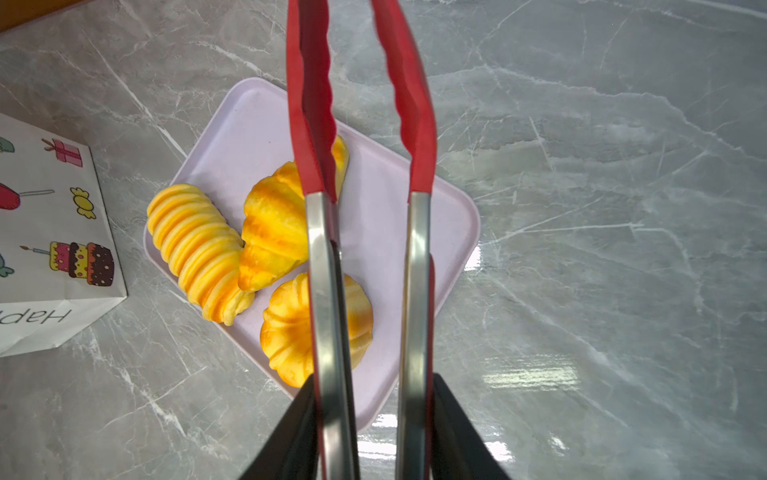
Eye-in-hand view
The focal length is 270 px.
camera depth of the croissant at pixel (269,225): 21.5 centimeters.
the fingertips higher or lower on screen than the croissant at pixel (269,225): Lower.
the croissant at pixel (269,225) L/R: Left.
